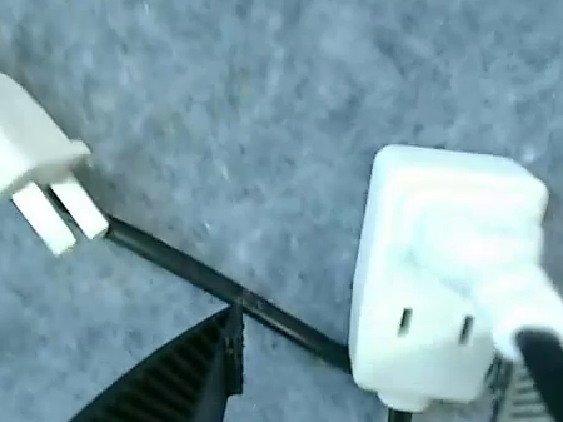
1. Which one is more distant from the lens: point (60, 233) or point (153, 301)?
point (153, 301)
2. Determine the distance from point (98, 6) to point (329, 70). I need it in metres. Just the number.
0.047
3. Given 0.3 m, is point (48, 254) nearer the camera than that? (yes/no)
yes
4. Need depth of point (329, 70) from the camera. I need it in metres. Just the number.
0.113
